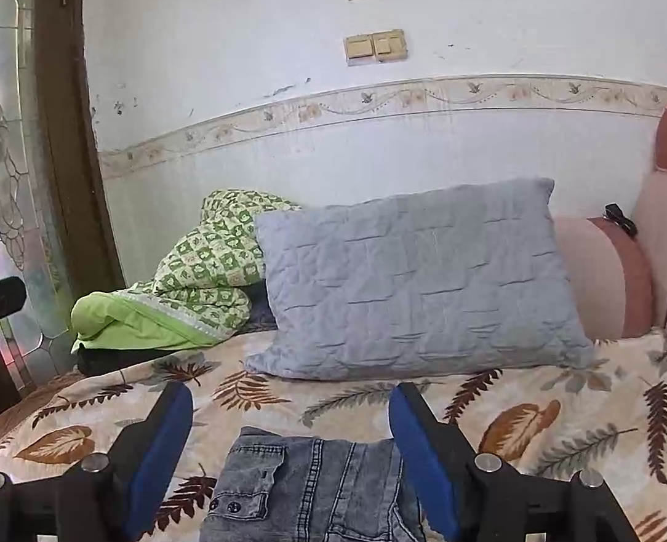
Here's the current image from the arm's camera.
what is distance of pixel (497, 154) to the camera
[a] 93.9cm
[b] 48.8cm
a
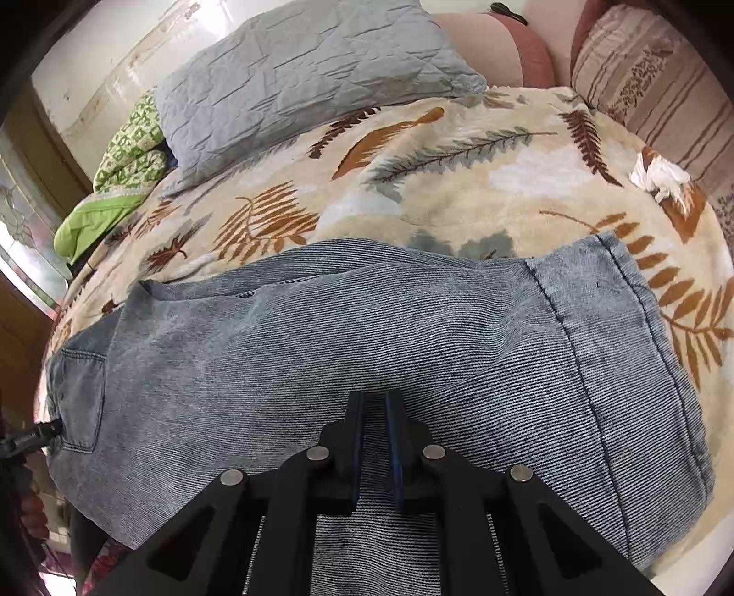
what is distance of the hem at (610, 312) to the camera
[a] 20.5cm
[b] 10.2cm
b
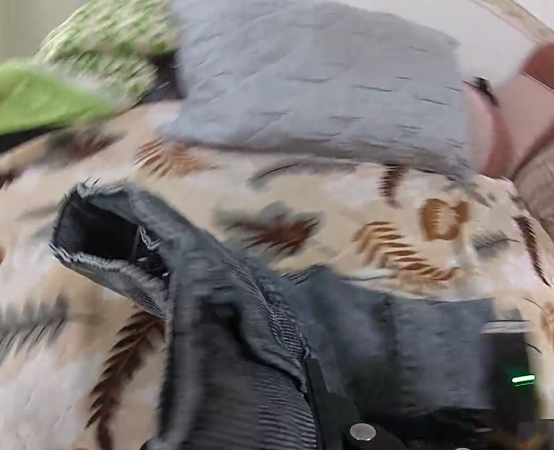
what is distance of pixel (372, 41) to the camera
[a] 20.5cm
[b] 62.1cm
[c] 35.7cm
b
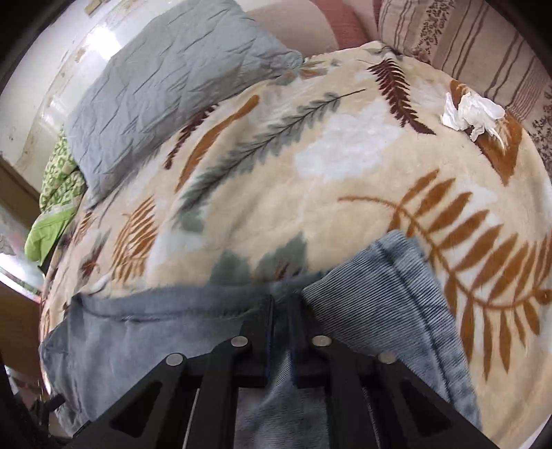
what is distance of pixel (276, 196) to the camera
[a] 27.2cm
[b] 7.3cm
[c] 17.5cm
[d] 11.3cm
c
